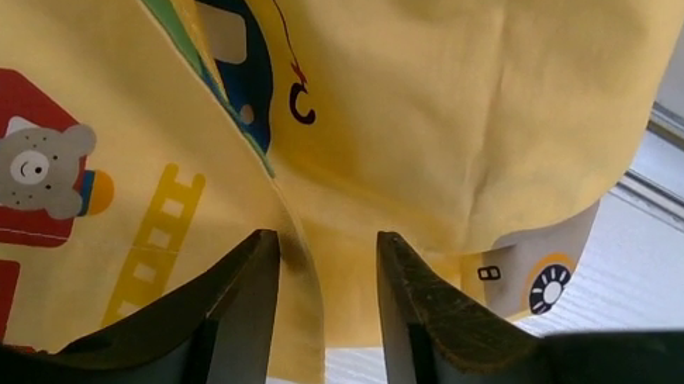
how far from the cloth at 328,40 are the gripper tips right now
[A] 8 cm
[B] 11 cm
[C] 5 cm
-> C
